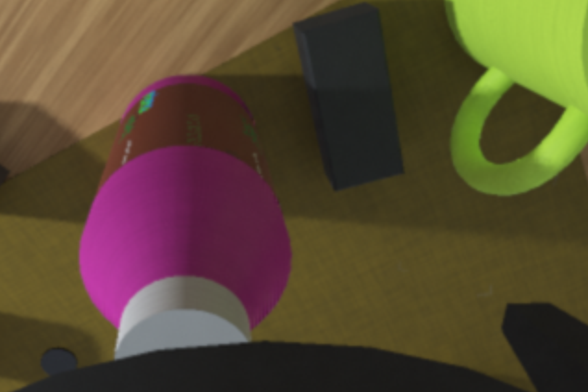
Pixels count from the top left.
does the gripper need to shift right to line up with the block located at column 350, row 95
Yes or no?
yes

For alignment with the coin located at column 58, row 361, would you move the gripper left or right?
left

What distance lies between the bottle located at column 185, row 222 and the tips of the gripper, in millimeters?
52

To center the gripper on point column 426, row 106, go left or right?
right

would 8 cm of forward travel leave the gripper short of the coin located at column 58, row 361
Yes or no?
yes

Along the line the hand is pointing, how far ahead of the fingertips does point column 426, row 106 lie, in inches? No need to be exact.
7

